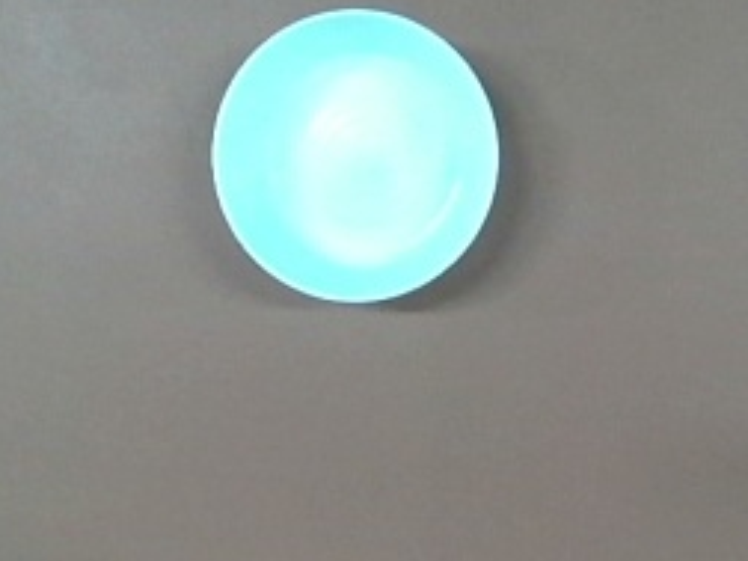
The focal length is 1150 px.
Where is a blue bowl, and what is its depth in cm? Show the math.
Position in the image: (354, 135)
Endpoints: (356, 10), (356, 301)
Span in pixels = 301 - 10 = 291 px
Real span ≈ 12.2 cm
Depth = focal length × real span / span in pixels = 1150 × 12.2 / 291 = 48.2 cm
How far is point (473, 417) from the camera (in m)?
0.534
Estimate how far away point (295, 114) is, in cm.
50.9
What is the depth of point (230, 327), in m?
0.537
